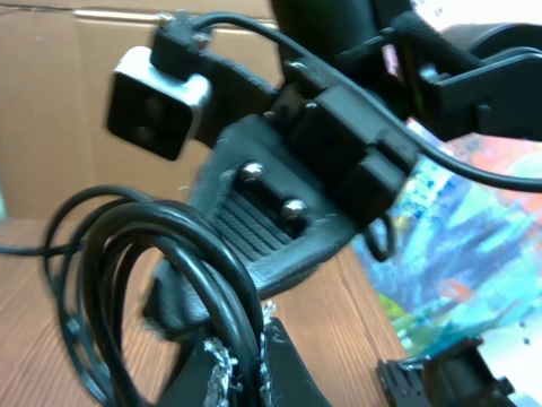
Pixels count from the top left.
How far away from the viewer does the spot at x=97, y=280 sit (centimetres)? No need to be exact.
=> ~10 centimetres.
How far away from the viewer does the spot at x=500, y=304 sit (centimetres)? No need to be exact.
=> ~105 centimetres.
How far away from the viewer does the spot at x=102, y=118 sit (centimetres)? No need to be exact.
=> ~73 centimetres.
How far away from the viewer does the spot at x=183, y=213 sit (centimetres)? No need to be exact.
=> ~9 centimetres.
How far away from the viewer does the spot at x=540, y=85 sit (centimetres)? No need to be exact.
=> ~19 centimetres.
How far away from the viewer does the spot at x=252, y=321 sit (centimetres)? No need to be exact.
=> ~9 centimetres.
